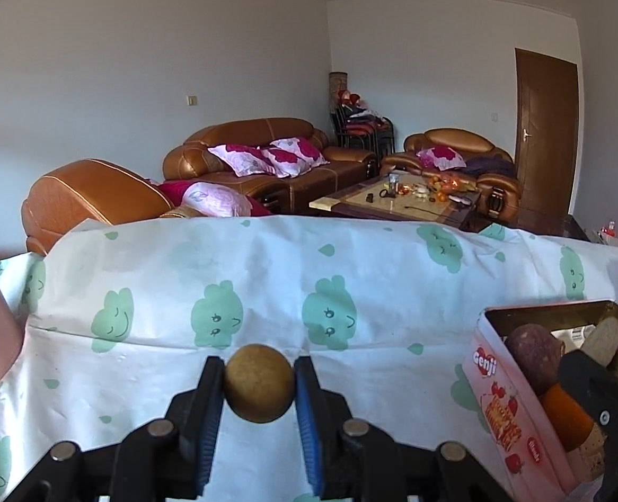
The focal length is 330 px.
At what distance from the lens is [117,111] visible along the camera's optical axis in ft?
6.33

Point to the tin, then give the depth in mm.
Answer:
(503, 402), 157 mm

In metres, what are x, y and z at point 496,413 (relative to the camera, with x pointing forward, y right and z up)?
(0.162, 0.124, -0.096)

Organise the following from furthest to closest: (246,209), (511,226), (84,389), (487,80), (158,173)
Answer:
(487,80) > (511,226) > (158,173) > (246,209) > (84,389)

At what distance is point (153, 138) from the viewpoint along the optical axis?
89.01 inches

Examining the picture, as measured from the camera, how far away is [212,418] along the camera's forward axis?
80 millimetres

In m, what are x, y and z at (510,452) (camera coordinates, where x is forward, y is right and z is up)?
(0.137, 0.126, -0.111)

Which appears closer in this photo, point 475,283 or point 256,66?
point 475,283

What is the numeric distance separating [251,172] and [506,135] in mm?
3316

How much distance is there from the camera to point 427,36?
133.54 inches

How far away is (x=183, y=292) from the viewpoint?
25.9 cm

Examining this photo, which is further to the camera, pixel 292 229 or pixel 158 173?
pixel 158 173

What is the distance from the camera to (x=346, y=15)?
375.7 cm

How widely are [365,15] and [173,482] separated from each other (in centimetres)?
500.3

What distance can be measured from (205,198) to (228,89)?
6.802 feet

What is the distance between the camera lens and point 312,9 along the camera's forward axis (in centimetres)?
354.9

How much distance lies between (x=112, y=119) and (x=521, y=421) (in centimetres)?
257.0

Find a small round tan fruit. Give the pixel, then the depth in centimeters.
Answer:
[258, 390], 9.7 centimeters

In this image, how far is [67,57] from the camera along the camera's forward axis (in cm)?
145.9
